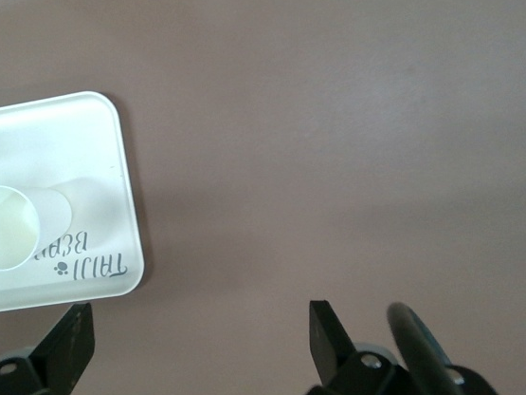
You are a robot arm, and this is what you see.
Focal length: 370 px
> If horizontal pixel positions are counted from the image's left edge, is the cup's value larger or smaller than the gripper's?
Smaller.
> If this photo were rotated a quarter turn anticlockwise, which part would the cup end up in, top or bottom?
Bottom.
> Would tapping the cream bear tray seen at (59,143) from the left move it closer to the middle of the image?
Yes.
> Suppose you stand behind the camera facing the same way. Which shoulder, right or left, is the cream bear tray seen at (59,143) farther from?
Right.
